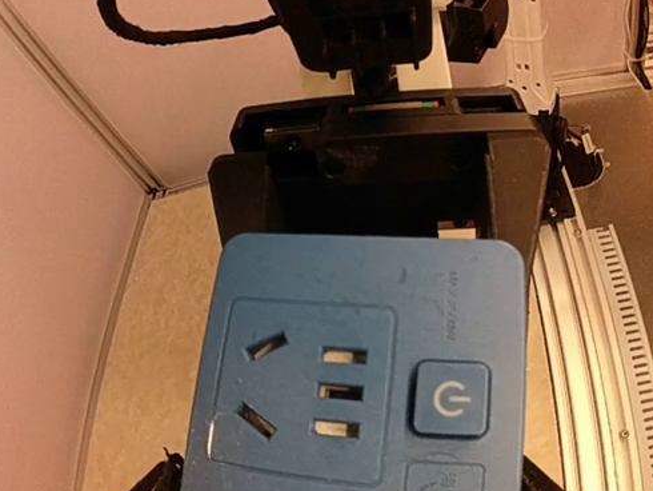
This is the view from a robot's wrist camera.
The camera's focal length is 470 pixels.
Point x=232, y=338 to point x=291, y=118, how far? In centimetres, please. 9.4 centimetres
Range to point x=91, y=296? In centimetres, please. 80.7 centimetres
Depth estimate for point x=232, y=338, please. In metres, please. 0.083 metres
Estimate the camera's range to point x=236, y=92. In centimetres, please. 83.1 centimetres
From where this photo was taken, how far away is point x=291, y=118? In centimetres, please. 15.5 centimetres
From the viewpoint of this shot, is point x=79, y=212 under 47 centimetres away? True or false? false
